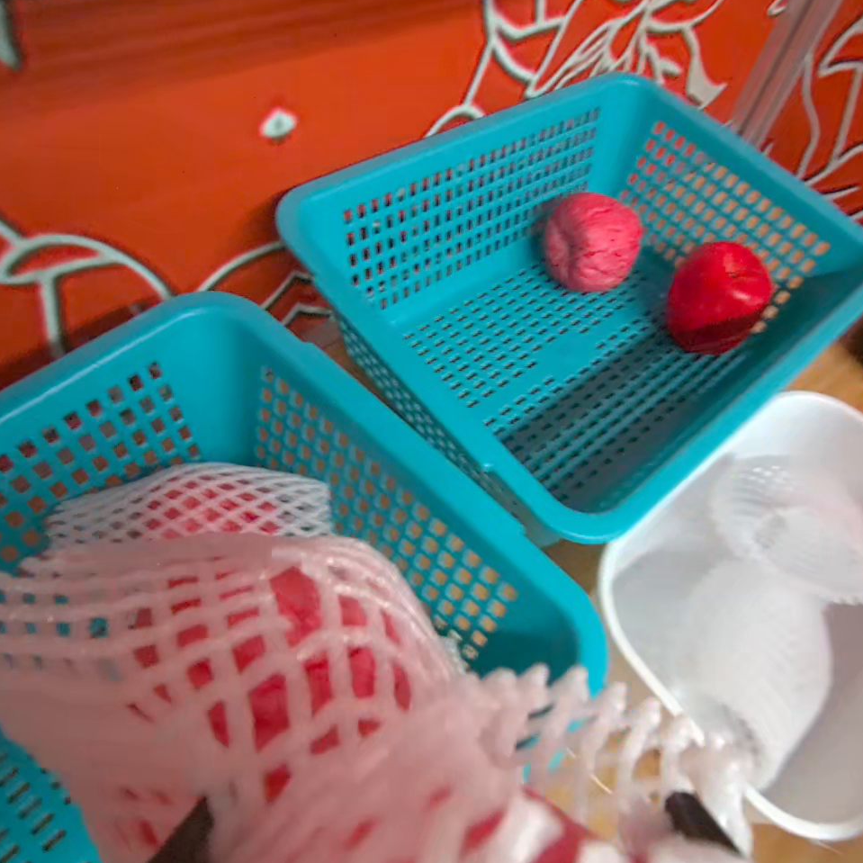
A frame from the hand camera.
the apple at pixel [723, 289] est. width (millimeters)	69
